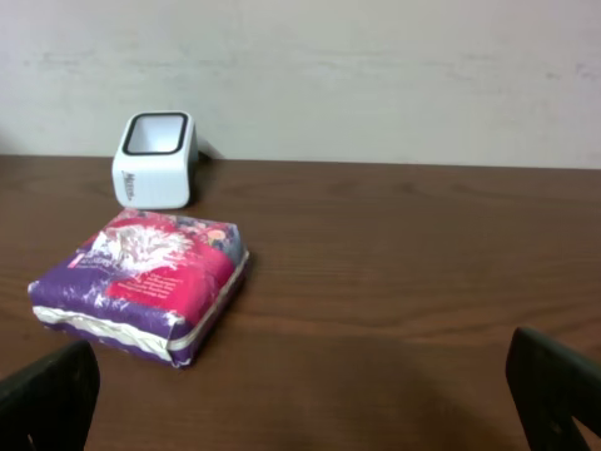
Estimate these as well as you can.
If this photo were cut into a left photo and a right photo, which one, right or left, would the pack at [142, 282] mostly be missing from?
right
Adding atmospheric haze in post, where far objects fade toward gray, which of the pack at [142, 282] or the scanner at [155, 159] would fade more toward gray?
the scanner
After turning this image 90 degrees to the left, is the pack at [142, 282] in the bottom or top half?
bottom
